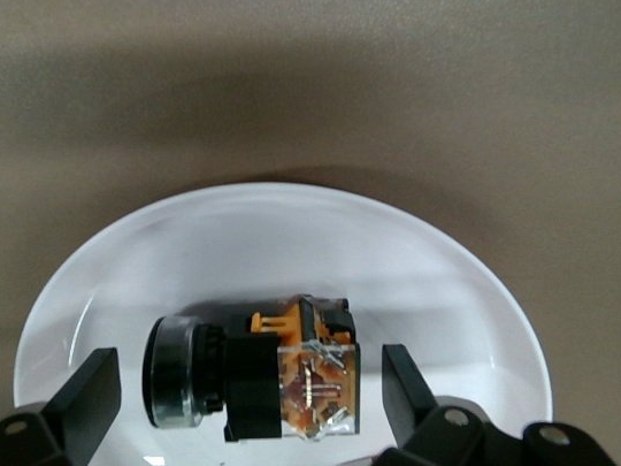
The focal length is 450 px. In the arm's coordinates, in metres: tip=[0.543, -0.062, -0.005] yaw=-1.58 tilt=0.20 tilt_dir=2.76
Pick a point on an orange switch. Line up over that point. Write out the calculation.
Orange switch: at (255, 380)
Going straight down, the gripper lands at: (250, 353)
Error right in the image ≈ 0.005 m
Error up in the image ≈ 0.010 m (measured parallel to the ground, though from here the point appears below the landing spot)
Image right, in the arm's axes = (cos(yaw), sin(yaw)) = (cos(-1.58), sin(-1.58)) = (-0.009, -1.000)
Image up, in the arm's axes = (-sin(yaw), cos(yaw)) = (1.000, -0.009)
Move = error right × image right + error up × image up = 0.005 × (-0.009, -1.000) + 0.010 × (1.000, -0.009) = (0.010, -0.005) m
Target = tip + move = (0.543, -0.062) + (0.010, -0.005) = (0.553, -0.067) m
Length of the move = √(0.010² + (-0.005)²) = 0.011 m
Lined up already (within 0.02 m)? 0.011 < 0.02, so yes
